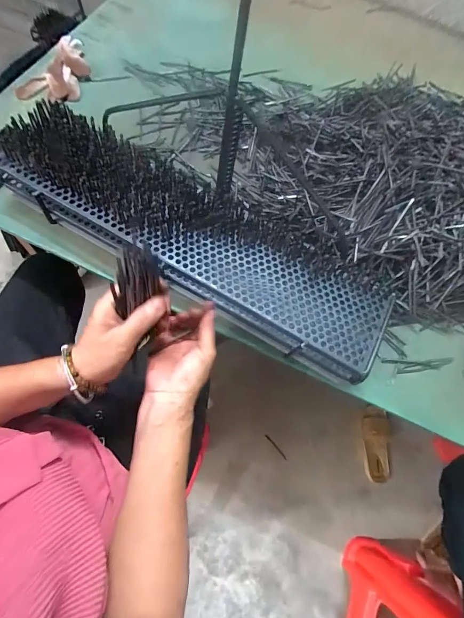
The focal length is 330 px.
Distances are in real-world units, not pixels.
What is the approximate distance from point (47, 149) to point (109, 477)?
455 mm

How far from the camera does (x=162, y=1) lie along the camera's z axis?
73.0 centimetres

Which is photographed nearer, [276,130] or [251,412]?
[276,130]

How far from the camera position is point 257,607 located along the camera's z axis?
886mm

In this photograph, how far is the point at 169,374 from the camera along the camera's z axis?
36.2 centimetres

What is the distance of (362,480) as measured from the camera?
3.268ft

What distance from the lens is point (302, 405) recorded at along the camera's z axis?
3.425 ft

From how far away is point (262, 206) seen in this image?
56.6cm

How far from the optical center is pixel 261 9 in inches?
32.96

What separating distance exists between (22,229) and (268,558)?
100.9 cm

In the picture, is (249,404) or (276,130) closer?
(276,130)

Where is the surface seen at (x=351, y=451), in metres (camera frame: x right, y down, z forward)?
(0.369, 0.442, 1.016)

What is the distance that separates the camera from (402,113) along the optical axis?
1.977 ft

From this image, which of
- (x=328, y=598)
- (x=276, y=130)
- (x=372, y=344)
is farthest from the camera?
(x=328, y=598)

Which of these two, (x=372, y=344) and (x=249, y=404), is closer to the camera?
(x=372, y=344)

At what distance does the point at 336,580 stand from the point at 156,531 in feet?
2.855

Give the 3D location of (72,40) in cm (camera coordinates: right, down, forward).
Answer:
(-33.3, -56.1, 68.5)

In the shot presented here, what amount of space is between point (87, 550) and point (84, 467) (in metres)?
0.105

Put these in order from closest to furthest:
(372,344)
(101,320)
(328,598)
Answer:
(101,320) → (372,344) → (328,598)

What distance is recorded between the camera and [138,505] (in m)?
0.327

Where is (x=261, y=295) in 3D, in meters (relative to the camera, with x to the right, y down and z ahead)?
(0.040, -0.018, 0.442)

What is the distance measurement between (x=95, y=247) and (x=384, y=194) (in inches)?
18.38

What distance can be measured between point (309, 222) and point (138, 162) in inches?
10.66
